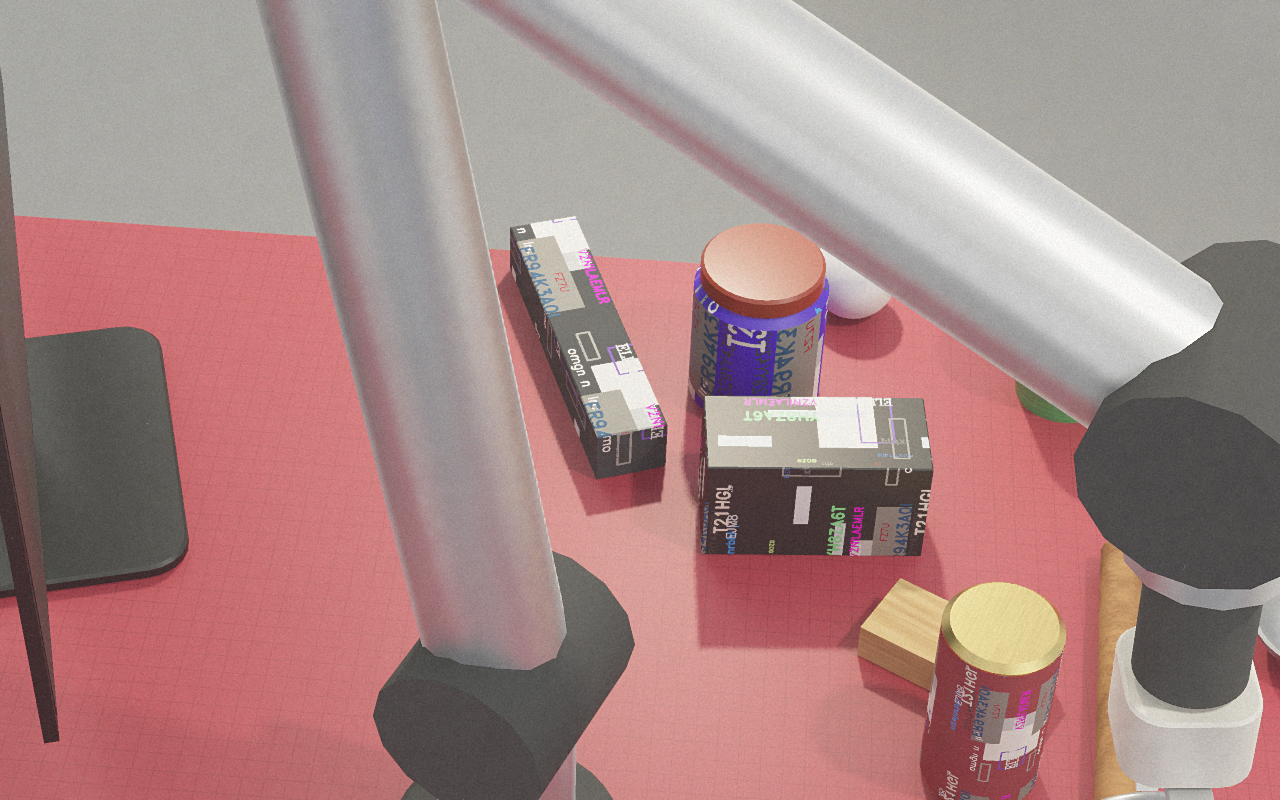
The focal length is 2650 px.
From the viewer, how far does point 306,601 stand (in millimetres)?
1563

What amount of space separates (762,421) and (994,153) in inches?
23.34

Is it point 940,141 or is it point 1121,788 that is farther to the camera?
point 1121,788

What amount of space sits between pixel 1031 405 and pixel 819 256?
0.177m

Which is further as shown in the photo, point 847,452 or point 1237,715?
point 847,452

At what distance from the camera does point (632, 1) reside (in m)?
0.986

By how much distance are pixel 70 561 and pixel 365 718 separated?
0.211 m

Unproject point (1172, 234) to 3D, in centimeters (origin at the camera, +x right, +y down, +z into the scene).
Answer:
(57.9, -18.0, 288.8)

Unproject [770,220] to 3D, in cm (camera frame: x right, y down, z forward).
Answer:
(14.2, -19.5, 288.4)

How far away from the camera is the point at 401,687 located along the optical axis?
127.5cm

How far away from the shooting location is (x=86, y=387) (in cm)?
167.6

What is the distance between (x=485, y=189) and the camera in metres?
2.908

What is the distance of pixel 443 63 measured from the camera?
3.580ft

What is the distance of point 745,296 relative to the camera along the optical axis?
161.0cm

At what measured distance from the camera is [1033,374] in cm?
100.6

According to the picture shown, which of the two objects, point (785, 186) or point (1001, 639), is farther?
point (1001, 639)

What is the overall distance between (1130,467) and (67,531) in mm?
793
